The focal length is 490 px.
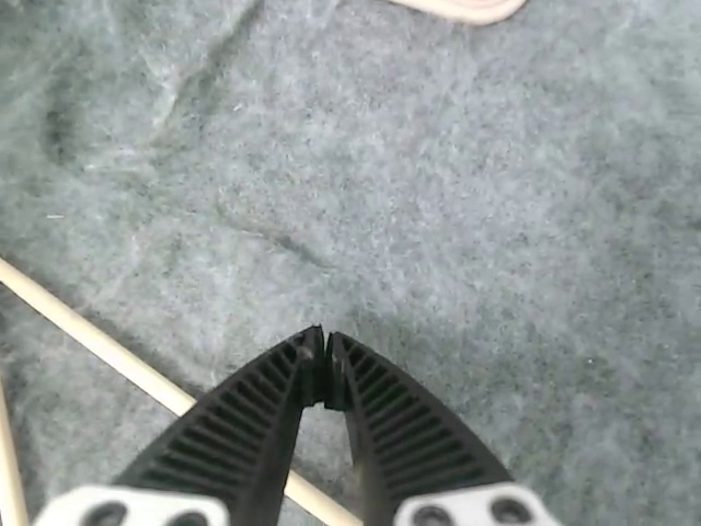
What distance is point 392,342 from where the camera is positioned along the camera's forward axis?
0.141 meters

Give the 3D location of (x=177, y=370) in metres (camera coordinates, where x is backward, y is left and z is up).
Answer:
(-0.140, 0.052, -0.030)

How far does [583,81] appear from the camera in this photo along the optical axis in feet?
0.507

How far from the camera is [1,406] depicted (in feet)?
0.443

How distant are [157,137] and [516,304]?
0.119 meters

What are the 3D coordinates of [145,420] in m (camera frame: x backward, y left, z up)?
(-0.138, 0.060, -0.044)

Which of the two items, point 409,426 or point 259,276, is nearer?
point 409,426

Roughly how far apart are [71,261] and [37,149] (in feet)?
0.124

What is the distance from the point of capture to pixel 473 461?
8.6 cm

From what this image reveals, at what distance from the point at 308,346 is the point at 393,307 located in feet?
0.107

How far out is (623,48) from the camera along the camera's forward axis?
15.6 cm

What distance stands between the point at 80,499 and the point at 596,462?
0.401ft

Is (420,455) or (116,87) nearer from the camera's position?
(420,455)

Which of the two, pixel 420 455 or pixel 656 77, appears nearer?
pixel 420 455

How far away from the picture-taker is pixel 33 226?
14.8cm

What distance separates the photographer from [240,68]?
157 mm

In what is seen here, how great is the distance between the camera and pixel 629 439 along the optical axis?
13.4 centimetres

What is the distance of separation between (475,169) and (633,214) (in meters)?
0.048

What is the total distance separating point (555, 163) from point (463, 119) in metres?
0.031

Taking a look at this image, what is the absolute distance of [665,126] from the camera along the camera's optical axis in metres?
0.152

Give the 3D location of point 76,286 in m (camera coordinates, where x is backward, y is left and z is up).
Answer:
(-0.145, 0.083, -0.007)
